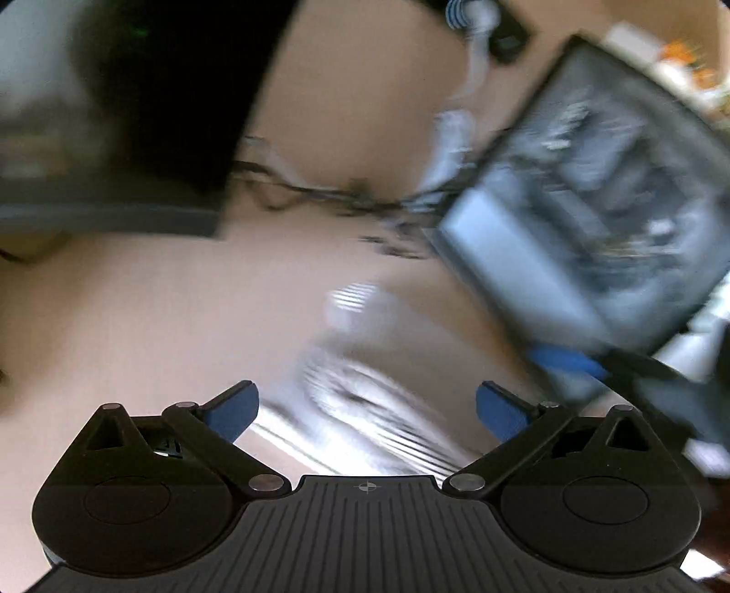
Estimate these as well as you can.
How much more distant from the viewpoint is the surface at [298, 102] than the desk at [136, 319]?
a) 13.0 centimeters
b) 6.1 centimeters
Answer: a
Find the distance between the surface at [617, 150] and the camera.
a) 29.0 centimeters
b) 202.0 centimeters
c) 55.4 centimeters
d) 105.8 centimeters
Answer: a
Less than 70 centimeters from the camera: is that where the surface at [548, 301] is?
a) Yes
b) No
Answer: a
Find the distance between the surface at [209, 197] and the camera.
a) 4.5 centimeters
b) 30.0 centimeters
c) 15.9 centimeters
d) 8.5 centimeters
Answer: c
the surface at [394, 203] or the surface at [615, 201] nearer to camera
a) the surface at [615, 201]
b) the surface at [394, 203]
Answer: a
